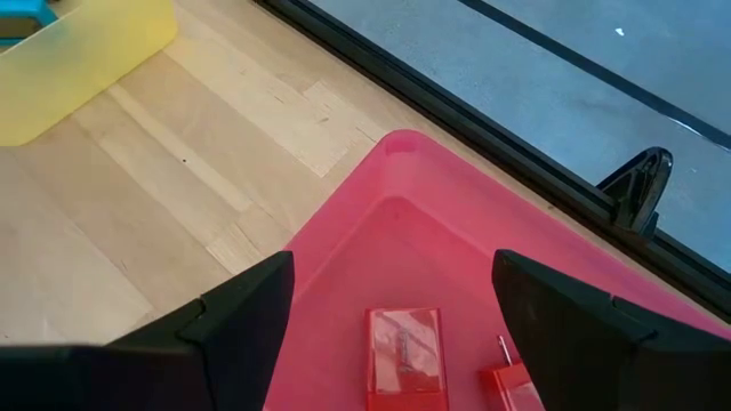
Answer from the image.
Q1. Range to the red tray at column 378, row 240?
A1. 26.5 centimeters

Q2. does pixel column 527, row 322 sit closer to the lens than pixel column 471, row 299 does
A2. Yep

Q3. the depth at pixel column 62, row 219?
A3. 26.1 centimeters

Q4. Report the depth value at pixel column 595, row 26.
A4. 157.6 centimeters

